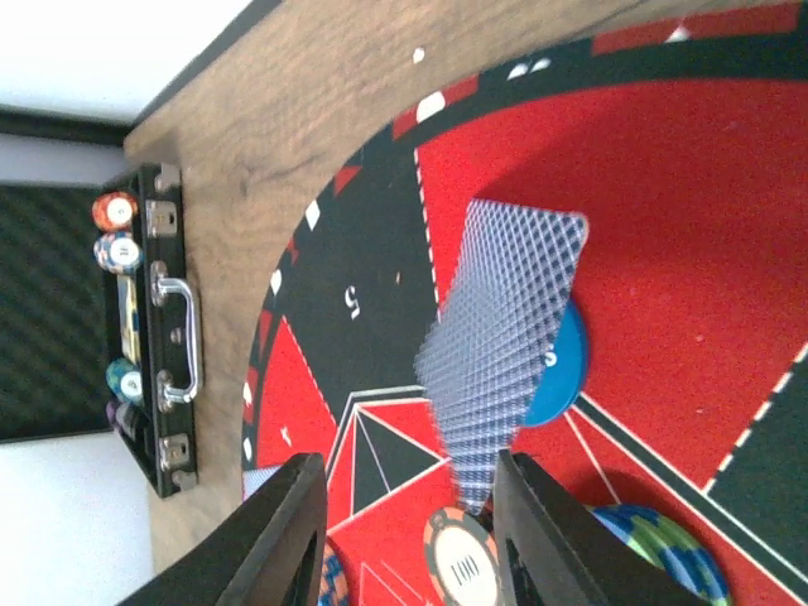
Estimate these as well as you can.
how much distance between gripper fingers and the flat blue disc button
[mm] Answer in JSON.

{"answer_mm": 64}

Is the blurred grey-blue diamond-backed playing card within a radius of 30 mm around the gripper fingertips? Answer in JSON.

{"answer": false}

